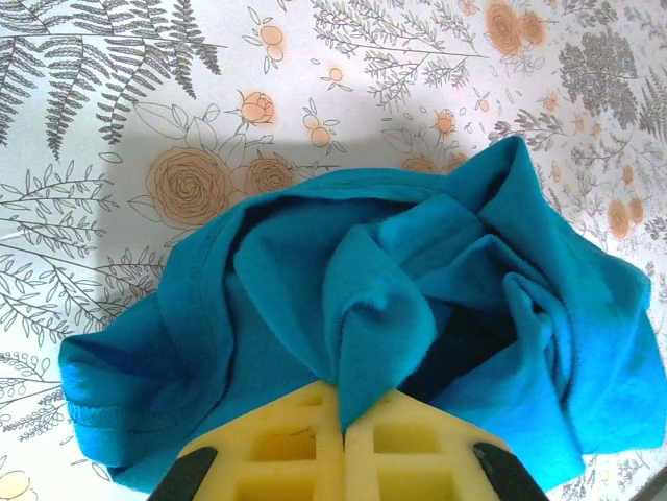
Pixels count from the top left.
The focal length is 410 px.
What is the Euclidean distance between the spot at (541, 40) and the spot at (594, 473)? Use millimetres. Approximately 381 millimeters
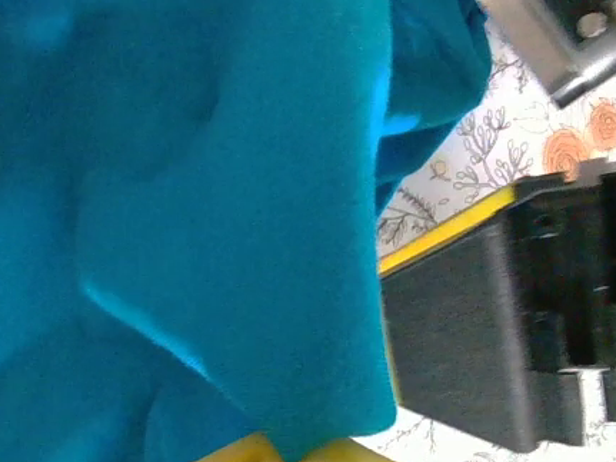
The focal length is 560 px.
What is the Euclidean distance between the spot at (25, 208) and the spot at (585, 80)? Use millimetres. Approximately 165 millimeters
